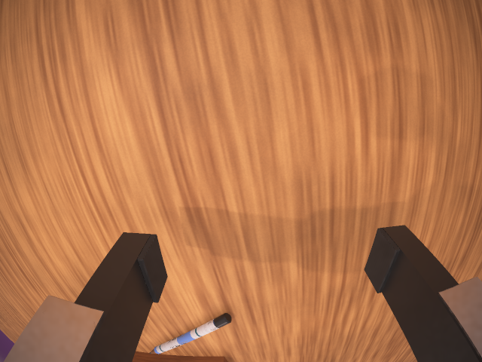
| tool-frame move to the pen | Left by 5cm; down by 10cm; forward by 2cm |
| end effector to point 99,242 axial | 3cm |
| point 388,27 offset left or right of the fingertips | Right by 6cm |
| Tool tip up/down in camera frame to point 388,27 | Up |
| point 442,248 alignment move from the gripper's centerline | Right by 14cm; down by 3cm |
